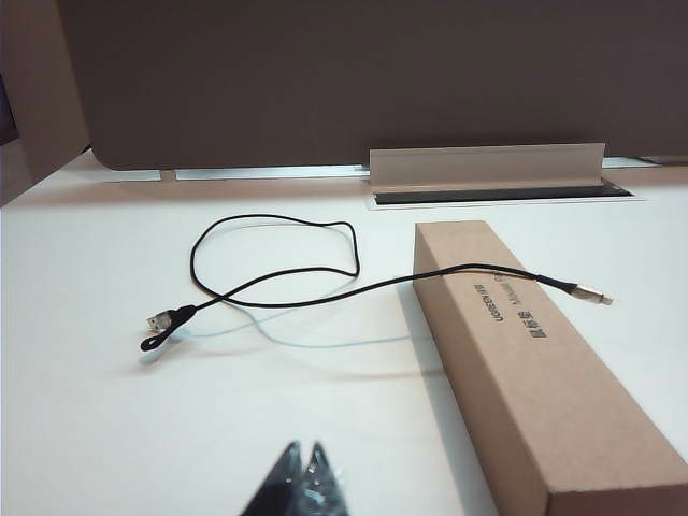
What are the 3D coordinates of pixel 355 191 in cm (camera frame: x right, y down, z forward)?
(0.3, -10.1, 72.9)

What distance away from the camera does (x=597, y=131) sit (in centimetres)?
77.7

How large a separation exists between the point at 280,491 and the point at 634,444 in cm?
20.1

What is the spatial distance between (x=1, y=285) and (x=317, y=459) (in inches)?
15.29

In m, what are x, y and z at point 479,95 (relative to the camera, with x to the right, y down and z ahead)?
(0.190, -0.246, 0.733)

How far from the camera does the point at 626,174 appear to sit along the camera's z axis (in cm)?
79.5

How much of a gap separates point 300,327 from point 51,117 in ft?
7.543

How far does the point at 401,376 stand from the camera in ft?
1.183

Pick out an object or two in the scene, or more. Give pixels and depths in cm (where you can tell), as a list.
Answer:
- black charging cable (282, 305)
- white table (108, 407): 33.5 cm
- brown cardboard box (528, 367): 26.7 cm

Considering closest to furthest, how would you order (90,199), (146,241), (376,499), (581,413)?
(581,413)
(376,499)
(146,241)
(90,199)

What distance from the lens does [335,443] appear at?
306 millimetres

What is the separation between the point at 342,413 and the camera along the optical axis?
328mm

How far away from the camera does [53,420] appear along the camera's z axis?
324 millimetres

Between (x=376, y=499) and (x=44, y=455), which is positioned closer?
(x=376, y=499)

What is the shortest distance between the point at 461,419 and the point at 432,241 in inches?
6.02

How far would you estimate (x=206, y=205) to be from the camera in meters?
0.678

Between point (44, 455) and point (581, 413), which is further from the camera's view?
point (44, 455)

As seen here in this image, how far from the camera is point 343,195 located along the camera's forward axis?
2.358 feet
